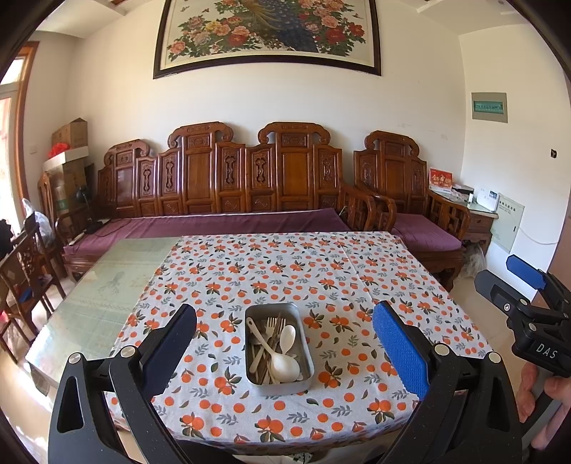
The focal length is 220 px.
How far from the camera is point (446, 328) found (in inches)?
17.83

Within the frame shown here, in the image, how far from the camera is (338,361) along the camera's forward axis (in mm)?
413

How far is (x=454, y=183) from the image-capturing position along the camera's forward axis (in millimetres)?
1587

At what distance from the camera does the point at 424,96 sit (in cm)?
133.1

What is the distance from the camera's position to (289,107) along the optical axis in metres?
1.397

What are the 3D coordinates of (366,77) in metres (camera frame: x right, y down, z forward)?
(0.641, -1.309, 1.285)

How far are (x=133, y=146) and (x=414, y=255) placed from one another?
2196mm

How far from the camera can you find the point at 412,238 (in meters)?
1.141

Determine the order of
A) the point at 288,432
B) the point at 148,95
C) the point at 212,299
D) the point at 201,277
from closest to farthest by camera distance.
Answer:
the point at 288,432, the point at 212,299, the point at 201,277, the point at 148,95

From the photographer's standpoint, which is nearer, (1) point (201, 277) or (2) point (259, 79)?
(1) point (201, 277)

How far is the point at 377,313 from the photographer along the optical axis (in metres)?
0.107

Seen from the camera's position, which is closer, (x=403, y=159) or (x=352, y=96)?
(x=352, y=96)

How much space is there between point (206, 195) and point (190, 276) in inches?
39.44

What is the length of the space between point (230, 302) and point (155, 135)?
5.220 feet

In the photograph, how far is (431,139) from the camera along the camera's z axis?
1501mm

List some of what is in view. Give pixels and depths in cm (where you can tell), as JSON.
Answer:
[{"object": "rectangular metal tin", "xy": [307, 357], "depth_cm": 38.9}, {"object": "orange-fruit tablecloth", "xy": [357, 286], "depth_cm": 64.7}, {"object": "smaller white spoon", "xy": [288, 337], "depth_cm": 45.5}, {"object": "carved wooden sofa", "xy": [250, 178], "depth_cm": 151.9}, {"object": "large white spoon", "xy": [282, 364], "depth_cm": 37.2}, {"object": "dining table", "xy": [89, 314]}]

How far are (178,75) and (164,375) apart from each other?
1932 millimetres

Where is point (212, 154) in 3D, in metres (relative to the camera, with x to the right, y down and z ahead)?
(-0.530, -0.648, 1.455)
